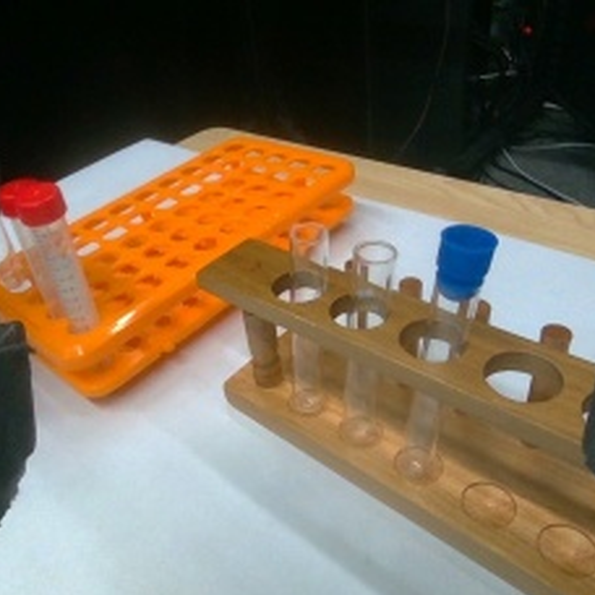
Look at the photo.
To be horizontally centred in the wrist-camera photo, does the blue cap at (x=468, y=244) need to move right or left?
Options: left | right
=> left
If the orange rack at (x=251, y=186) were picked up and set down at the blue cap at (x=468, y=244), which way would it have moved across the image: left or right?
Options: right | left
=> right
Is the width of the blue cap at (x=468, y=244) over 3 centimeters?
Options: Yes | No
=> No
